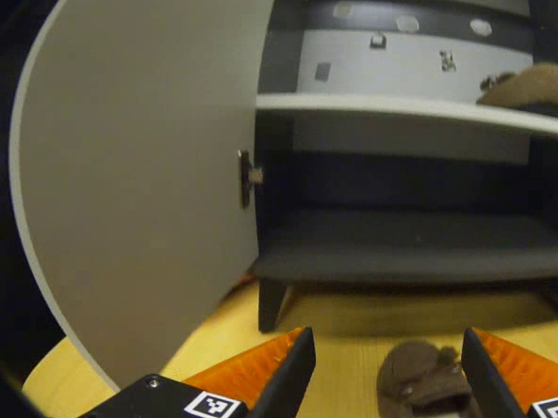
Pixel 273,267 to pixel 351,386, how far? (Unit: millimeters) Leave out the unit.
168

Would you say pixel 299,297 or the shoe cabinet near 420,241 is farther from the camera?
pixel 299,297

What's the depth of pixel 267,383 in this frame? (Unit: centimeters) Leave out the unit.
10.2

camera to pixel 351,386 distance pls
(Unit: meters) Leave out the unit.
0.266

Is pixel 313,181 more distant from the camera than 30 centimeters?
Yes.

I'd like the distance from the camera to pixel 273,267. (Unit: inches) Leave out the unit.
12.6

